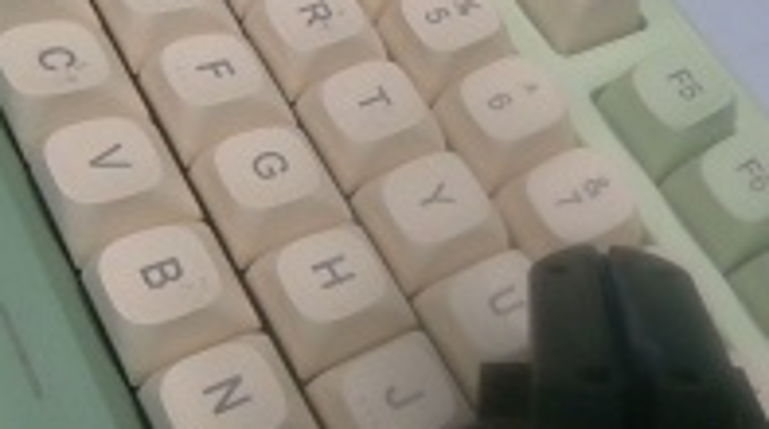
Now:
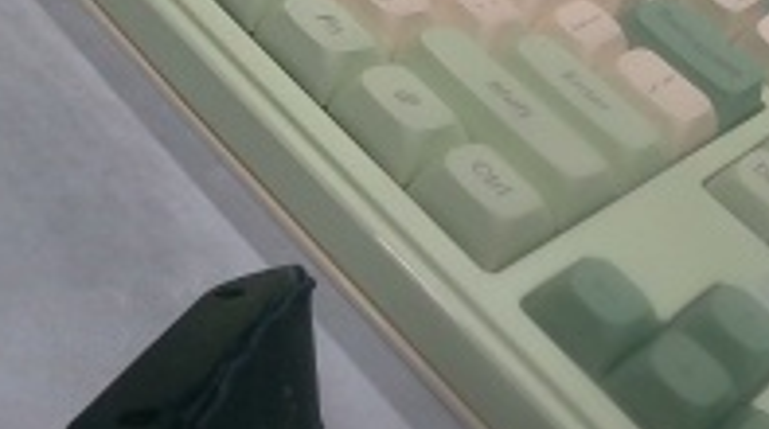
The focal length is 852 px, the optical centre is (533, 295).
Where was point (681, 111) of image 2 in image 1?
out of view
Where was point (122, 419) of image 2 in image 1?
on the gripper
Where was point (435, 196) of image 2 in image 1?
out of view
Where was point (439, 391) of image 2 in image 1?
out of view
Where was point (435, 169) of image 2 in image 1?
out of view
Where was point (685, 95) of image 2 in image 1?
out of view
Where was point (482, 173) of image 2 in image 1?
out of view
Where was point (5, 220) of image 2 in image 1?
out of view
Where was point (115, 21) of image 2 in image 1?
out of view
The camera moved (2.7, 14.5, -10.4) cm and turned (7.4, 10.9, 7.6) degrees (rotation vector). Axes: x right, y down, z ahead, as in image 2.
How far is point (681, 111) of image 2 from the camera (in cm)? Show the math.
Match in image 1: out of view, so can't triangulate
Depth: about 18.3 cm
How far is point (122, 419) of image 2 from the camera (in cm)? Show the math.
Match in image 1: it moves with the camera, so can't triangulate
Depth: about 6.7 cm
